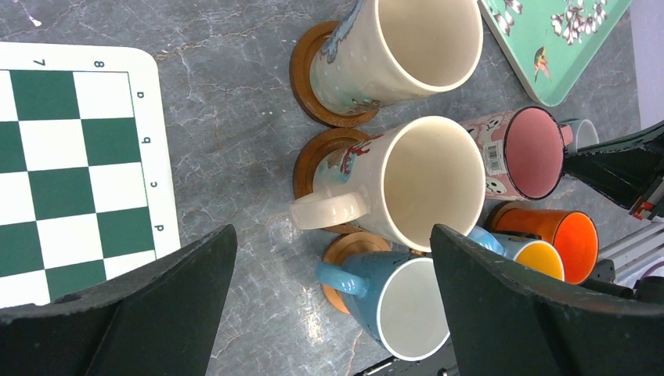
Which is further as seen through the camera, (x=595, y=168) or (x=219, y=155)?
(x=595, y=168)

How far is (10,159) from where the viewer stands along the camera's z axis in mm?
243

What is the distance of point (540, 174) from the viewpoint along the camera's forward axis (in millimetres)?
315

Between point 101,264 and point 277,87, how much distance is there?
215mm

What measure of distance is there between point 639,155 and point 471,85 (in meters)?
0.20

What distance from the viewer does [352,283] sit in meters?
0.26

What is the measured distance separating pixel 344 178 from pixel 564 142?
0.23 meters

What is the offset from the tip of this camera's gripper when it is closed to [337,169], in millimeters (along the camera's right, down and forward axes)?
(2, -35, 129)

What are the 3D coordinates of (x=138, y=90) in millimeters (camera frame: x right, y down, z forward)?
(-165, -82, 278)

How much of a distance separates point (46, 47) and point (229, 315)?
259 millimetres

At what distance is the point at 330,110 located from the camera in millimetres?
338

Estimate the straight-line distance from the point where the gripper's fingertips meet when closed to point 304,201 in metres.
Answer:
0.11

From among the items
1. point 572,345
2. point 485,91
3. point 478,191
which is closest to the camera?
point 572,345

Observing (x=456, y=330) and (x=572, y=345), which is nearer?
(x=572, y=345)

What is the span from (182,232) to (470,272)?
0.26 metres

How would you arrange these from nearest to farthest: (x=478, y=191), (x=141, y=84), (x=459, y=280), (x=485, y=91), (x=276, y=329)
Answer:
(x=459, y=280), (x=478, y=191), (x=141, y=84), (x=276, y=329), (x=485, y=91)

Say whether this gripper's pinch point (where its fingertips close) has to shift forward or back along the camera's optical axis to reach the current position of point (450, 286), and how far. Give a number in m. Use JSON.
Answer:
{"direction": "back", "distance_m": 0.026}

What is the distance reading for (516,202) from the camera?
1.536 ft

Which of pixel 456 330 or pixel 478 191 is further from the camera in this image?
pixel 478 191

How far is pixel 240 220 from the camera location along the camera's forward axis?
0.32 metres

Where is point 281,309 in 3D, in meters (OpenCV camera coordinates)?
(-0.055, 0.117, 0.333)

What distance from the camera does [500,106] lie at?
1.529ft

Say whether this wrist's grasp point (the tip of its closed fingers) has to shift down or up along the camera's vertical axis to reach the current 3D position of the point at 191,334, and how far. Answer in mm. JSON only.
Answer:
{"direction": "down", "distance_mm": 26}

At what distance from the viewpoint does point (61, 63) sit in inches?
10.07

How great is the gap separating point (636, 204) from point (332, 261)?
29.0 cm

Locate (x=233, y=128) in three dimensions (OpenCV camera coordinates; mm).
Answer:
(-96, -56, 313)

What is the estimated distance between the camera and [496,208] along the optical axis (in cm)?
45.8
